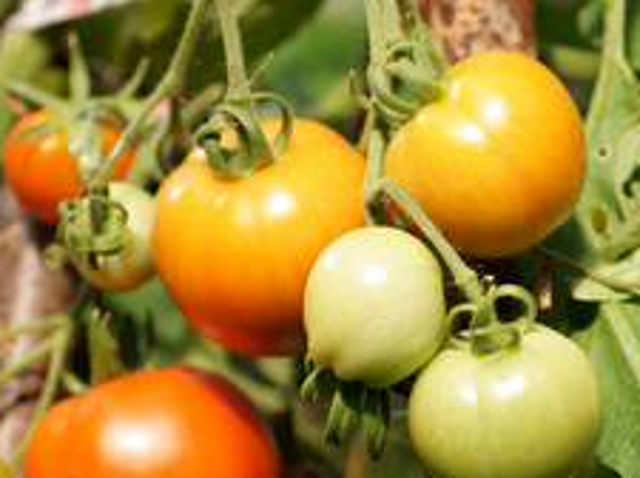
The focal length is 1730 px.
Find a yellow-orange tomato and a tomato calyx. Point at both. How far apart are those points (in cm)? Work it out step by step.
Yellow-orange tomato: pixel (257, 237), depth ≈ 40.4 cm
Tomato calyx: pixel (243, 137), depth ≈ 41.0 cm
Difference in the image plane ≈ 2.4 cm
Depth difference = 41.0 - 40.4 = 0.6 cm
Distance = √(difference in the image plane² + depth difference²) = √(2.4² + 0.6²) = 2.5 cm
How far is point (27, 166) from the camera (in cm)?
51.5
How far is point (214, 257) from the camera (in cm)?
40.9
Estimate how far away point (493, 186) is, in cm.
38.8
